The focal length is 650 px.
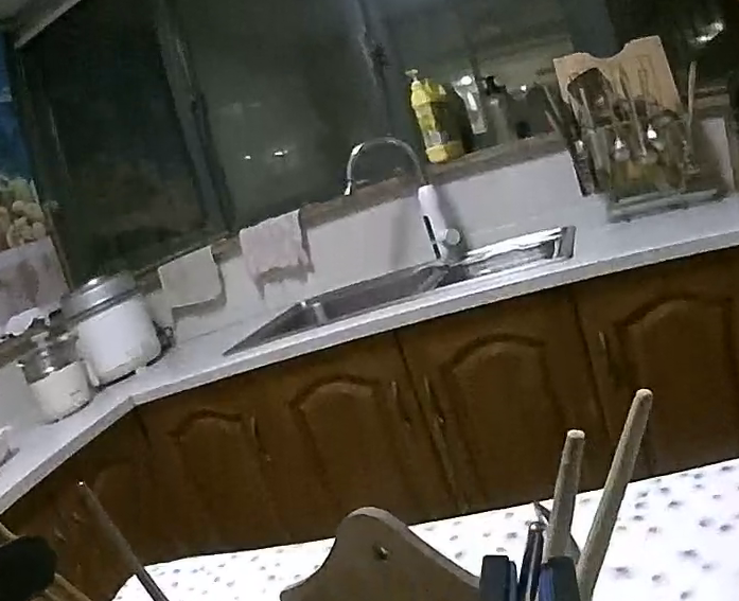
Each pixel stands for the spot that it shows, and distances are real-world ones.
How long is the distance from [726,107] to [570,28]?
53.7cm

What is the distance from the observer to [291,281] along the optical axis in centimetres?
191.7

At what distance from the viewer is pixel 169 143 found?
2.16 meters

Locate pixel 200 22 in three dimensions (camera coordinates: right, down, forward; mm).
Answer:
(-610, -948, 2046)

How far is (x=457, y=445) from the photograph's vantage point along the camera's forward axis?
1297 mm

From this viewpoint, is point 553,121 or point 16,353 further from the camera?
point 16,353

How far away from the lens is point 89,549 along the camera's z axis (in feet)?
4.11

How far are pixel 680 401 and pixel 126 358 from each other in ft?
4.77

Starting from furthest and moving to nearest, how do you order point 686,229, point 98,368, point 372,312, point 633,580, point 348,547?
point 98,368 → point 372,312 → point 686,229 → point 633,580 → point 348,547

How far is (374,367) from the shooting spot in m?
1.31

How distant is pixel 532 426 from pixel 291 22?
4.804ft

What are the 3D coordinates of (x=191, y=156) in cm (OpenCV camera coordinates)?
(-61.7, -49.6, 214.0)

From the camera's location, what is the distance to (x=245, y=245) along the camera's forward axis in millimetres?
1927

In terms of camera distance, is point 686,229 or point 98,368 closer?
point 686,229

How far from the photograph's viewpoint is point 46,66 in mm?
2237

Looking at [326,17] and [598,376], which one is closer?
[598,376]

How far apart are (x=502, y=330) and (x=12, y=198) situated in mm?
1863

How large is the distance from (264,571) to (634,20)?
1687mm

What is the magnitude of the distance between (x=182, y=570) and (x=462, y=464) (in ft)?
2.58

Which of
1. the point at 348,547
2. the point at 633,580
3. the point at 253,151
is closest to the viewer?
the point at 348,547

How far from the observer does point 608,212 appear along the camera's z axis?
1.49 m

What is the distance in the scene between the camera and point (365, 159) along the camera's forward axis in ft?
6.00

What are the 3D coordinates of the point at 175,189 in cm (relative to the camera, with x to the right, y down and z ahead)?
(-68.1, -39.5, 218.5)
